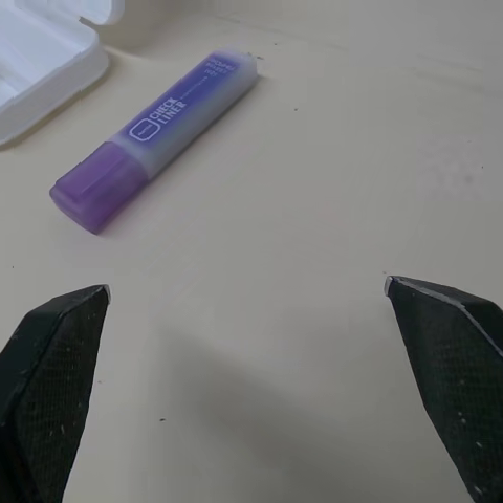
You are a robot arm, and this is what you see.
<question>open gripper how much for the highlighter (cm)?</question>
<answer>2.5</answer>
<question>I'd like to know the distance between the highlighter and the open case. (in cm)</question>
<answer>12.5</answer>
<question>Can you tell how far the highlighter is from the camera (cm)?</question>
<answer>17.5</answer>
